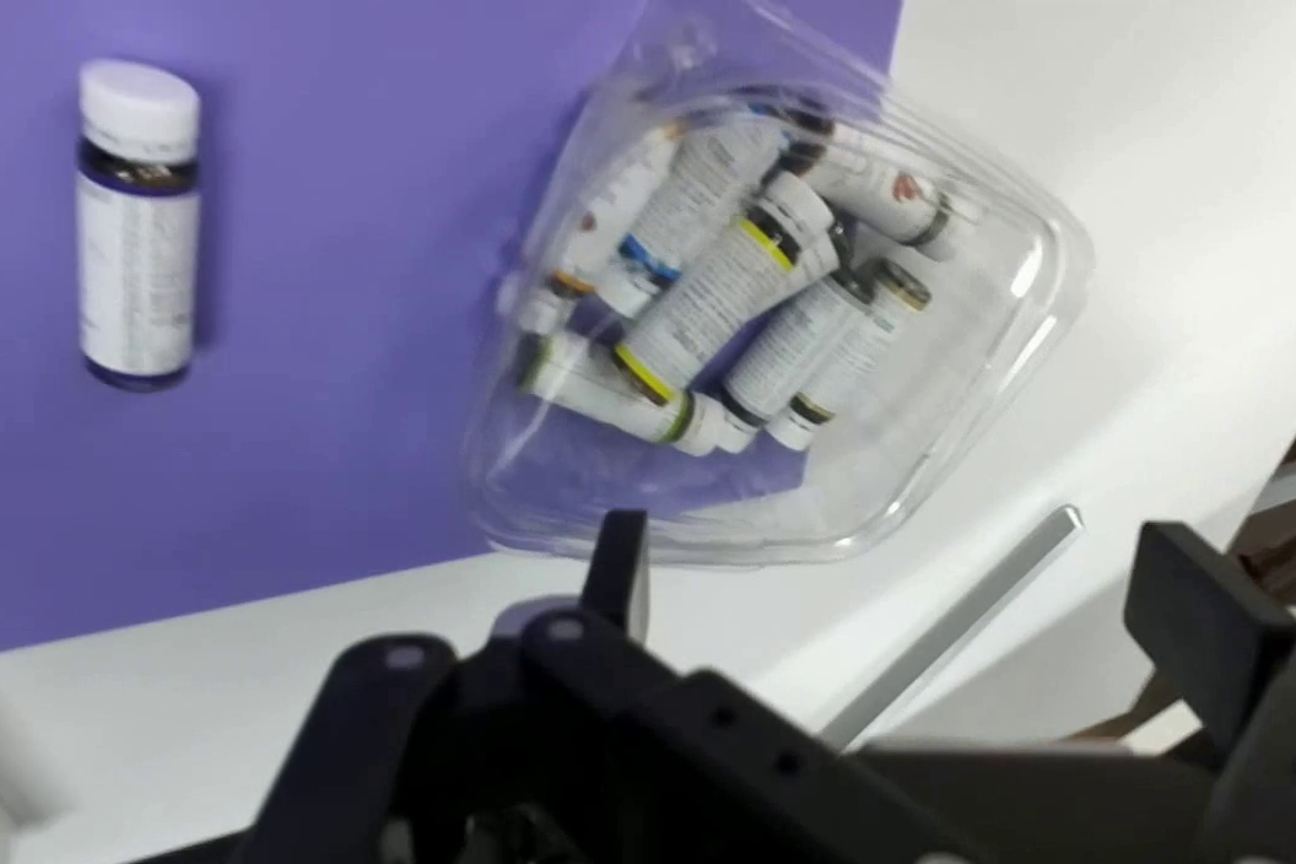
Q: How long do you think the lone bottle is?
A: about 7.8 cm
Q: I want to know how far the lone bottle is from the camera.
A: about 21.8 cm
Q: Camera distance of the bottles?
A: about 26.6 cm
